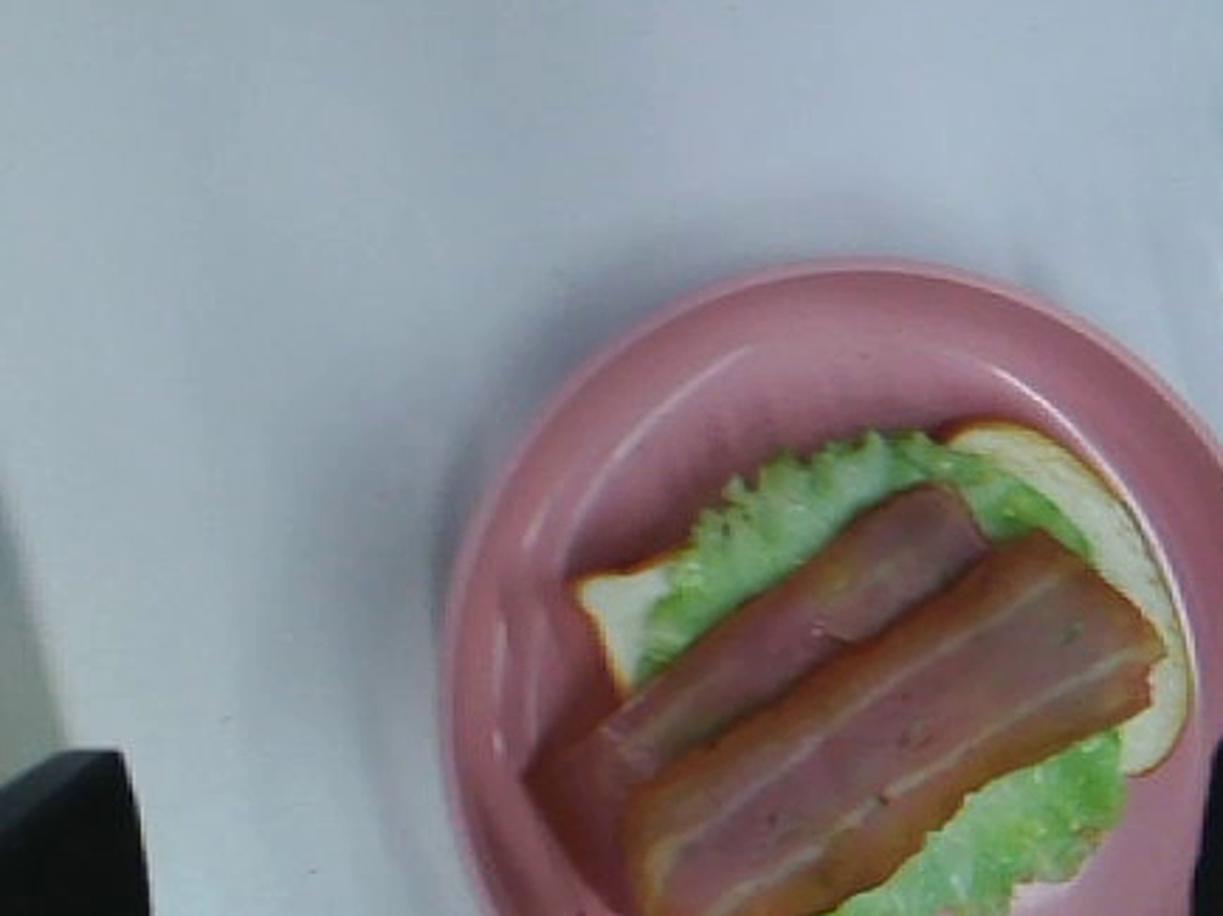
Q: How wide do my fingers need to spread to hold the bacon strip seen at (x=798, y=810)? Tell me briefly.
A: Somewhere near 44 millimetres.
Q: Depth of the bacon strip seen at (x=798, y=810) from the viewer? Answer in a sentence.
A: It's 301 millimetres away.
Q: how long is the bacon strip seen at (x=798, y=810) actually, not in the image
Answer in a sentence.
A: It comes to about 133 millimetres.
